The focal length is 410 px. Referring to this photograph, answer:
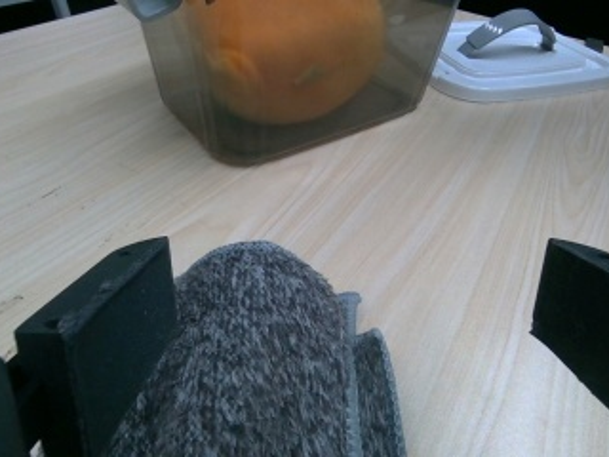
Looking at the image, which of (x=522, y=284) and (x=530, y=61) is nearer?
(x=522, y=284)

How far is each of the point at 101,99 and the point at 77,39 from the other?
140 millimetres

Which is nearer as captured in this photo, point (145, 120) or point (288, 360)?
point (288, 360)

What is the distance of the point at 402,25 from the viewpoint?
277mm

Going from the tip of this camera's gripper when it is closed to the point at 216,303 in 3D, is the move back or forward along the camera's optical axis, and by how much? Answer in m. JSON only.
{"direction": "forward", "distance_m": 0.036}

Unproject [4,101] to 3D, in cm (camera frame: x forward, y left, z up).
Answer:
(32.6, 23.3, 9.8)

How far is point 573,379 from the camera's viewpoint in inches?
7.14

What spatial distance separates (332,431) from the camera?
141 mm

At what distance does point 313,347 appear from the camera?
15.1 centimetres

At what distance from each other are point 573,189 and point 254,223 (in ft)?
0.740

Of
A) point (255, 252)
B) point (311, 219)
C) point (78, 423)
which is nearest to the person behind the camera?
point (78, 423)

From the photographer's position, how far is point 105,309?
2.67 inches

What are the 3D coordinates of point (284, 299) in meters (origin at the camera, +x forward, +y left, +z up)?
(0.153, 0.007, -0.026)

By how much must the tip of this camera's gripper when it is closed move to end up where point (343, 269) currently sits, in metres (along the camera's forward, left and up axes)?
(0.108, -0.008, -0.014)

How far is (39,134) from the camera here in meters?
0.297

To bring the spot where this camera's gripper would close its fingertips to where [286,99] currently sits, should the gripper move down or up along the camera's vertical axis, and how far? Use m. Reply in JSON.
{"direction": "up", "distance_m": 0.089}

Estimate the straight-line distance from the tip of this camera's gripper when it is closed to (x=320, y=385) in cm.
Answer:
6.0

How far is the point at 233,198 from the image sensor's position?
25.8 cm

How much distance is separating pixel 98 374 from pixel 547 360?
194 millimetres

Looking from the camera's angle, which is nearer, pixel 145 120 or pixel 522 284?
pixel 522 284

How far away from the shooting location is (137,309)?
0.252 feet

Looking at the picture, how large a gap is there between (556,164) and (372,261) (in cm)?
18.6

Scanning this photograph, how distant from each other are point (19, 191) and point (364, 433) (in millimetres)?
240

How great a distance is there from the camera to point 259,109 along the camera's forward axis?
258 millimetres

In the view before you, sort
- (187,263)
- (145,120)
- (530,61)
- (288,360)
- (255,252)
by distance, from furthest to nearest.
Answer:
(530,61)
(145,120)
(187,263)
(255,252)
(288,360)

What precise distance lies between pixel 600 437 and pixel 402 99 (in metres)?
0.255

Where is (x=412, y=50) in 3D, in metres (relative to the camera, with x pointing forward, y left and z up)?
(0.300, -0.079, 0.130)
